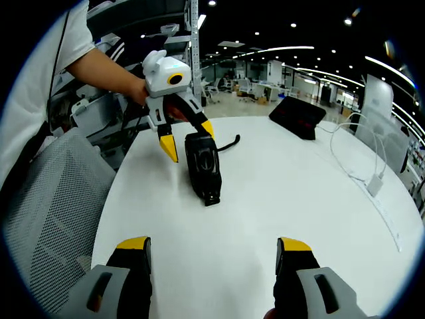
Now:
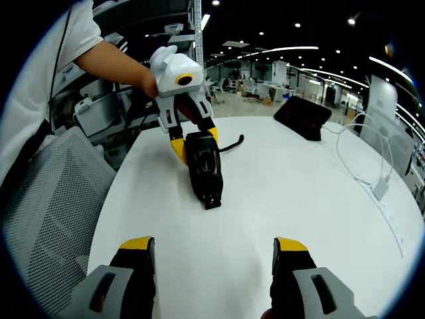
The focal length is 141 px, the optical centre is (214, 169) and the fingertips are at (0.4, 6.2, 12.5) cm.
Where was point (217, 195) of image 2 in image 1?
[217, 192]
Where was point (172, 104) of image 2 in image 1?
[161, 103]
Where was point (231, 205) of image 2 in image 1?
[230, 202]
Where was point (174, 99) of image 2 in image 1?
[164, 99]
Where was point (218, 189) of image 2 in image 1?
[217, 186]
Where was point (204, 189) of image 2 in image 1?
[204, 187]
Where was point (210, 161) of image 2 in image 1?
[210, 160]
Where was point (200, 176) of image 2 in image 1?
[199, 174]
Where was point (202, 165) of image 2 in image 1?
[202, 164]
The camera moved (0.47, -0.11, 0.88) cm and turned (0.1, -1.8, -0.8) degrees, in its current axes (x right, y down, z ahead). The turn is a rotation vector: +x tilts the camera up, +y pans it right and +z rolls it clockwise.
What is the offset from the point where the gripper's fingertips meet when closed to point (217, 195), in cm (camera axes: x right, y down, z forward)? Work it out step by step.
In image 1: (217, 192)
Lens distortion: small
With the camera's turn undone = (217, 192) rotated by (-0.1, 1.8, 0.8) degrees = (221, 192)
Shift in x = 221 - 217 = 4 px, too small to triangulate
Depth: about 20.0 cm
Right of the camera = (x - centre x) * depth / focal length = (217 - 214) * 20.0 / 141 = 0.4 cm
Down from the camera = (y - centre y) * depth / focal length = (195 - 169) * 20.0 / 141 = 3.7 cm
Offset = (right, down, depth) - fingertips = (0.4, 3.7, 20.0) - (0.4, 6.2, 12.5) = (0.0, -2.5, 7.5) cm
Would the fingertips close on that exact spot? no
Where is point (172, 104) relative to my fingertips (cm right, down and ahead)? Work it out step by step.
In image 1: (161, 103)
Lens distortion: too large to triangulate
Depth: about 21.6 cm
Right of the camera: about -7.3 cm
Down from the camera: about -11.3 cm
Offset = (right, down, depth) - fingertips = (-7.3, -11.3, 21.6) - (0.4, 6.2, 12.5) = (-7.7, -17.5, 9.1) cm
Would the fingertips close on that exact spot? no
